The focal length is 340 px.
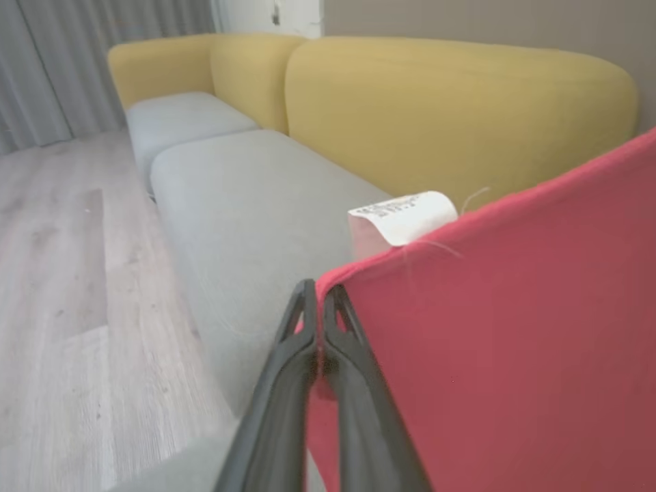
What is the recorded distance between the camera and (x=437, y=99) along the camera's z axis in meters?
0.78

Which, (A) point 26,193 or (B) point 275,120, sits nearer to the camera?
(B) point 275,120

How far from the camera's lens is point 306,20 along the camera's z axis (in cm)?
171.7

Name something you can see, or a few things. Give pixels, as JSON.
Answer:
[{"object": "white label", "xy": [404, 217]}, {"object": "garment", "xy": [531, 354]}]

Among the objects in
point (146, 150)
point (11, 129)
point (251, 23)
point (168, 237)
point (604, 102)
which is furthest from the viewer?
point (11, 129)

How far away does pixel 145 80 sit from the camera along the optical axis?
2232 mm

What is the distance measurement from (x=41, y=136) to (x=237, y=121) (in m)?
2.34

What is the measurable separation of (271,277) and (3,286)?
1.28 metres

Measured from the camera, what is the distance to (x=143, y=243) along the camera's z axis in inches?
56.14

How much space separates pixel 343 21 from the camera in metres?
1.46

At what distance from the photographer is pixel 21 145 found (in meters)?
2.71

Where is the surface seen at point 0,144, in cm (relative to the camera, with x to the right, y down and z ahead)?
(-273.8, -85.6, 262.6)

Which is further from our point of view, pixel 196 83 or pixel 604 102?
pixel 196 83

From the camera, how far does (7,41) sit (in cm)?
238.0

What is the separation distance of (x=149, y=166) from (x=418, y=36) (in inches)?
46.28

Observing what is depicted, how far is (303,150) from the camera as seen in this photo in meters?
1.23

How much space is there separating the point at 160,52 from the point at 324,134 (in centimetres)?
170.0

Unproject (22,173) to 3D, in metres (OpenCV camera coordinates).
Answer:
(-2.137, -0.510, 2.222)
